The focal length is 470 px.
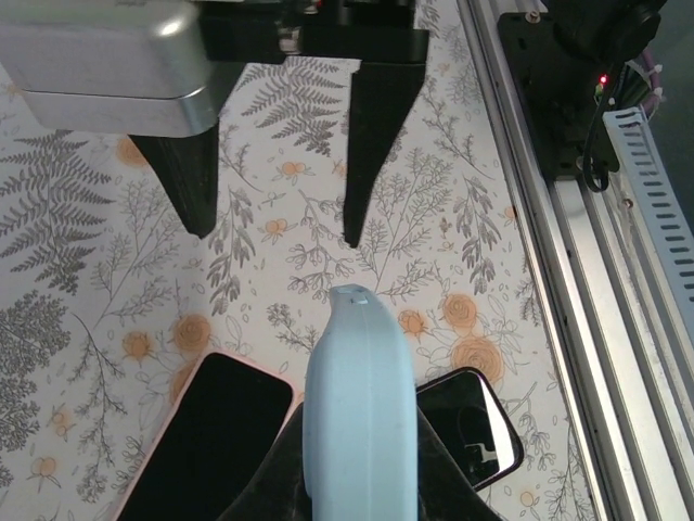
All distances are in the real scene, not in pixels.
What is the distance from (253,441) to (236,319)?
8.8 centimetres

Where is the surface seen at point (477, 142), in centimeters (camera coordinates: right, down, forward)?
(12.1, -10.9, 43.2)

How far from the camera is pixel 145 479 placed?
296mm

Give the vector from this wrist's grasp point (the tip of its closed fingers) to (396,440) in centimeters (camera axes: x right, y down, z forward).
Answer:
(0.4, -1.1, -3.5)

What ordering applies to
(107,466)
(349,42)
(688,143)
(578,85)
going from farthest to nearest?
(688,143) → (578,85) → (107,466) → (349,42)

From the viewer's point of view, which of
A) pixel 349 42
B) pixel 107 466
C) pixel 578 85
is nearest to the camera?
pixel 349 42

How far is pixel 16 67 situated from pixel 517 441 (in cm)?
33.9

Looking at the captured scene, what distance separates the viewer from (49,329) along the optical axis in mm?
339

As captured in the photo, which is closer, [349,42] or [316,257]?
[349,42]

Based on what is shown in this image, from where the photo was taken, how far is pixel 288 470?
2.54 inches

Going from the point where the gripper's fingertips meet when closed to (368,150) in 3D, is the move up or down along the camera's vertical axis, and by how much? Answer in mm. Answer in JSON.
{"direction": "up", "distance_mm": 72}

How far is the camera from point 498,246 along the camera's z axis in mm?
391

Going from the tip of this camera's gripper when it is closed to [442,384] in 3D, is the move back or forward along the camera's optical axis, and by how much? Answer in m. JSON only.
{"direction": "forward", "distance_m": 0.239}

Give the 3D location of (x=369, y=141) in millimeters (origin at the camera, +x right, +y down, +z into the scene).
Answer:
(8, -40, 159)

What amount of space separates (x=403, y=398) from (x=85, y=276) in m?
0.36

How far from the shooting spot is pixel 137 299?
1.158 feet

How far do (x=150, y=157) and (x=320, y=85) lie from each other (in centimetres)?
30.4

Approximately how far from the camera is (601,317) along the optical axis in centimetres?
36.9

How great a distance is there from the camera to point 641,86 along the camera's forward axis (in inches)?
18.11

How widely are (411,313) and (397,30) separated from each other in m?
0.25

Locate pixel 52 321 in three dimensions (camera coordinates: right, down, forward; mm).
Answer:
(-215, 45, 342)

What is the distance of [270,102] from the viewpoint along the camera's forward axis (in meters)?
0.43

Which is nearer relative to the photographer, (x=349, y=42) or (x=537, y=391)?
(x=349, y=42)

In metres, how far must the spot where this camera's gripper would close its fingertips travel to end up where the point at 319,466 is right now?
0.04

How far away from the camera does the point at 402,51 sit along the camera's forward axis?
13.9cm

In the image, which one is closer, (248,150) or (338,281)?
(338,281)

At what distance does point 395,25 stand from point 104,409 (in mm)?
309
